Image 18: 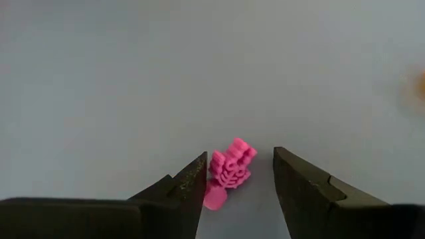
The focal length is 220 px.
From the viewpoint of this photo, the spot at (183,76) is 12.3 centimeters away.
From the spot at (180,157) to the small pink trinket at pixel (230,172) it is 2.9 centimeters.
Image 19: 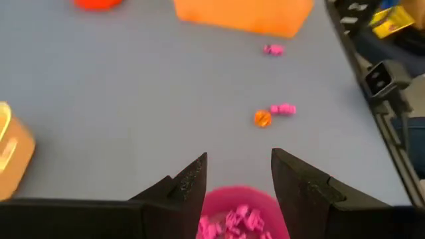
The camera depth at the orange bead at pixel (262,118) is 29.9 centimeters.
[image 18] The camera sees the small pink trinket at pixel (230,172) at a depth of 9.5 centimeters.
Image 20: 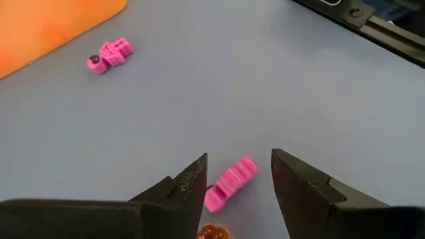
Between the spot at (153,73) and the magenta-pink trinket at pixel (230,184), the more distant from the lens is the spot at (153,73).
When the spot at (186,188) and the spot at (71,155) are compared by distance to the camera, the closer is the spot at (186,188).
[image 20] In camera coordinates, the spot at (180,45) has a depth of 17.5 centimeters.
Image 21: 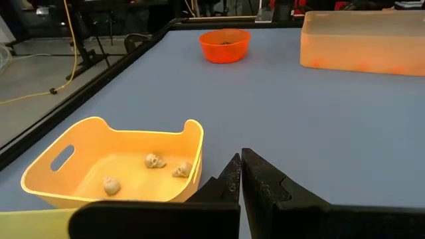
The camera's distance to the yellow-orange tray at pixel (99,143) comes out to 26.4 centimeters.
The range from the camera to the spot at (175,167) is 25.7 centimeters.
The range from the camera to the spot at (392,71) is 38.2 centimeters.
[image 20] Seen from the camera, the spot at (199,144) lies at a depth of 13.7 centimeters.
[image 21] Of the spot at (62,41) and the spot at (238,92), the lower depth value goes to the spot at (238,92).
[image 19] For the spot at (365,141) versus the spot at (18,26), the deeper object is the spot at (18,26).
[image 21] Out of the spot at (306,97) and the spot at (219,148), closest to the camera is the spot at (219,148).
